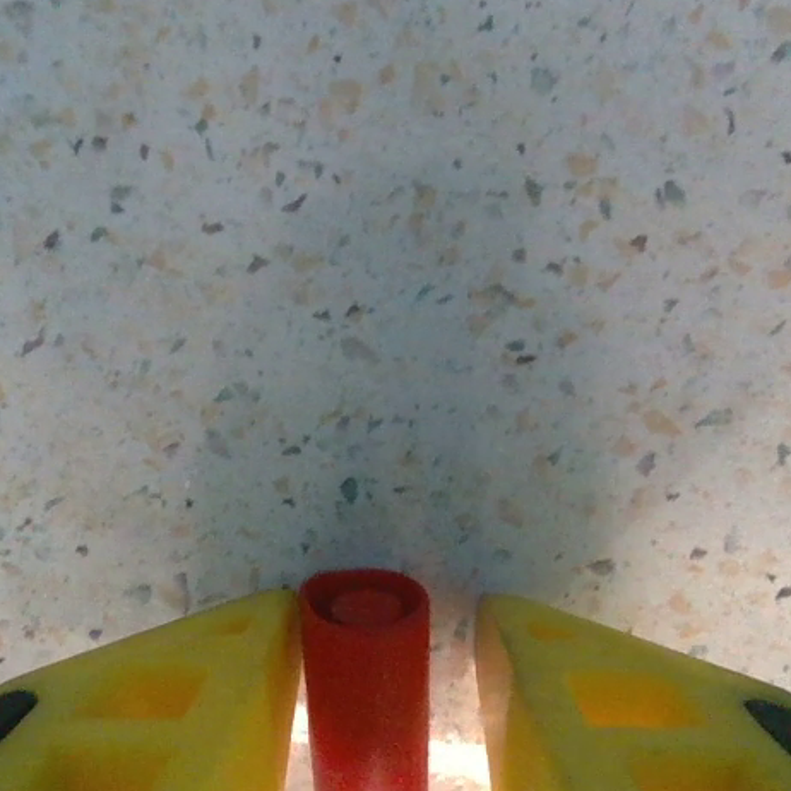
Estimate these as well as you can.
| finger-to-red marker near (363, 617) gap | 0.01 meters |
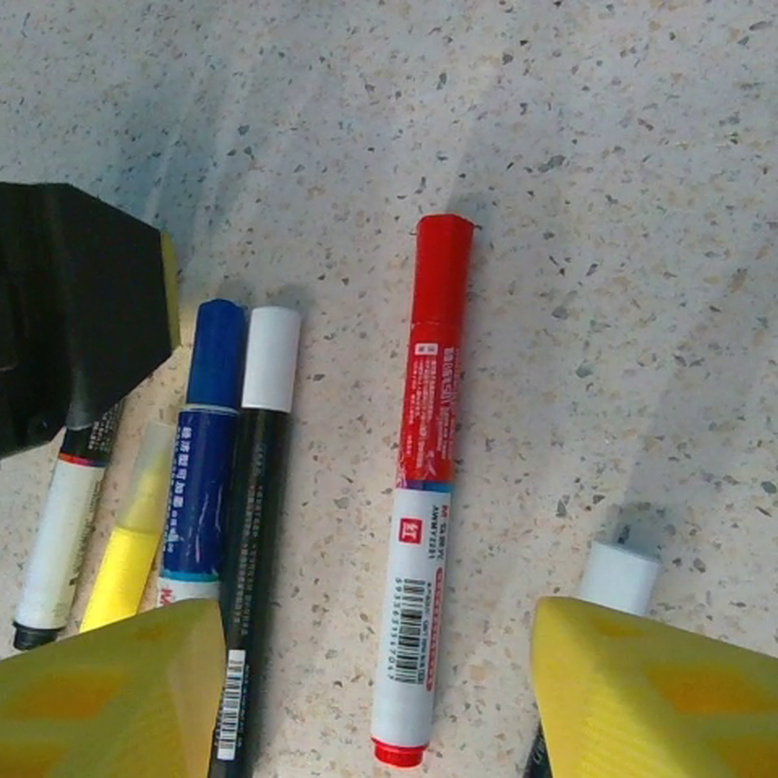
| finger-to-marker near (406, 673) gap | 0.08 meters |
